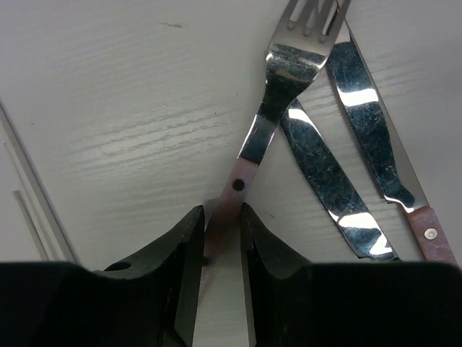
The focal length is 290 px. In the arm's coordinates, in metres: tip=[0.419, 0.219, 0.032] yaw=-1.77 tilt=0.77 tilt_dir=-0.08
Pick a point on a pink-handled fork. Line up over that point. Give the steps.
Pink-handled fork: pixel (289, 65)
Going straight down, the gripper lands at: (222, 212)
Offset right in the picture ≈ 0.033 m
Offset up in the picture ≈ 0.071 m
Picture right, in the arm's axes = (cos(yaw), sin(yaw)) = (cos(-1.77), sin(-1.77)) = (-0.198, -0.980)
Picture up, in the arm's axes = (-sin(yaw), cos(yaw)) = (0.980, -0.198)
Move = offset right * picture right + offset up * picture up = 0.033 * (-0.198, -0.980) + 0.071 * (0.980, -0.198) = (0.063, -0.046) m
New position = tip + move = (0.419, 0.219) + (0.063, -0.046) = (0.482, 0.173) m
Length of the move = sqrt(0.063^2 + (-0.046)^2) = 0.078 m
Lined up already (within 0.02 m)? 0.078 >= 0.02, so no
